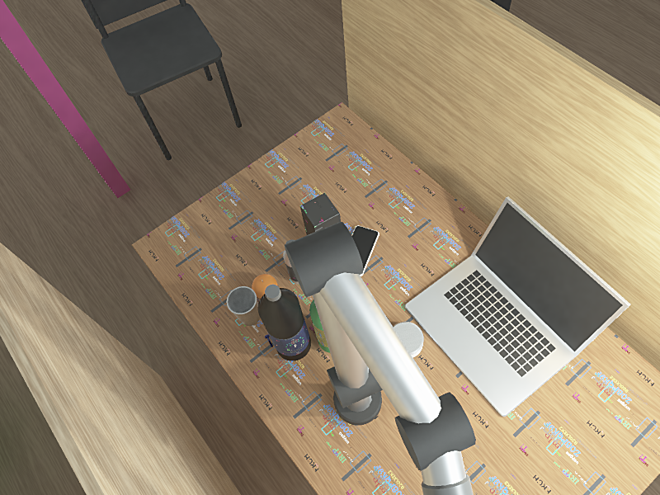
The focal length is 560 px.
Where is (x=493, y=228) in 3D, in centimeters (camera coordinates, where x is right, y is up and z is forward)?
(39.5, 4.7, 135.5)

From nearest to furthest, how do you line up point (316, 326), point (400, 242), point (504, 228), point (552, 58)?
point (552, 58), point (316, 326), point (504, 228), point (400, 242)

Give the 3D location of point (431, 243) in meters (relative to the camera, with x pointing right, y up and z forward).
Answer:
(0.267, 0.010, 1.486)

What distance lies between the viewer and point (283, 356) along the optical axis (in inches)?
53.04

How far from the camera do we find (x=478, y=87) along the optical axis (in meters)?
1.24

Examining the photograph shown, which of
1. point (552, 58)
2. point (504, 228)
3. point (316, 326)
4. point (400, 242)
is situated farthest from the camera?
point (400, 242)

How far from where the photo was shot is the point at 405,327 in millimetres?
1342

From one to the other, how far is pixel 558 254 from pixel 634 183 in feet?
0.78

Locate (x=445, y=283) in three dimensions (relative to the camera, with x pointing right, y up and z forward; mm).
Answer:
(290, -90, 1415)

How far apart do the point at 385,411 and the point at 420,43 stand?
2.807 ft

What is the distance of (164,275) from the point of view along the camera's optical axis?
1.50 meters

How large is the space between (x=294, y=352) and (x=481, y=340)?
1.461 feet

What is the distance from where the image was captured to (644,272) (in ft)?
3.85

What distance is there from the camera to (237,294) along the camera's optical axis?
136.6 centimetres

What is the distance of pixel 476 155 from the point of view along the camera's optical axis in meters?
1.41

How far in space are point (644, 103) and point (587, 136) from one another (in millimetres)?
141

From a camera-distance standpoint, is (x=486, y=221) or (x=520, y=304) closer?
(x=520, y=304)

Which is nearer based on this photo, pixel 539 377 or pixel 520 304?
pixel 539 377

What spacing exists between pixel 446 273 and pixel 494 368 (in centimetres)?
26.3

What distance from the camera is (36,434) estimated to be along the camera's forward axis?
84.13 inches

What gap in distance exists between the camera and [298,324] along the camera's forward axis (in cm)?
120.2

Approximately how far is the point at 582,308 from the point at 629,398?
234 millimetres
